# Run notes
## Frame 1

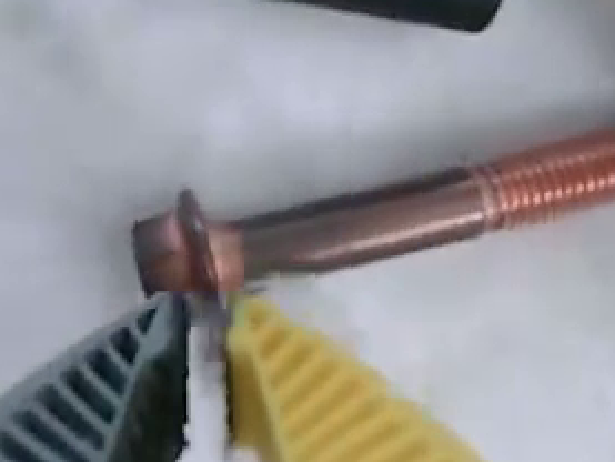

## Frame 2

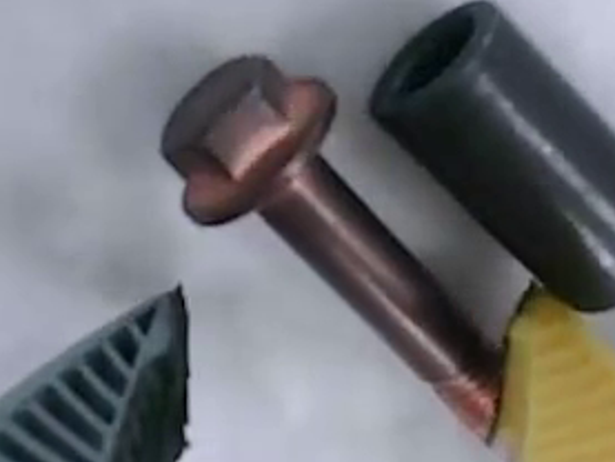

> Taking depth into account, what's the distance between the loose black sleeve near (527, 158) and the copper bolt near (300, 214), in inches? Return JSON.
{"value_in": 1.0}
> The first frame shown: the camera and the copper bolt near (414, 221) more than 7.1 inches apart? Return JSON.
{"value": false}
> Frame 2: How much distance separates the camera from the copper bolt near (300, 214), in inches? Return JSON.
{"value_in": 4.6}
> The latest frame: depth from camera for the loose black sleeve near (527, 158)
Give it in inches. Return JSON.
{"value_in": 4.4}
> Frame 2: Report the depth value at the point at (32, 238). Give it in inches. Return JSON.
{"value_in": 5.1}
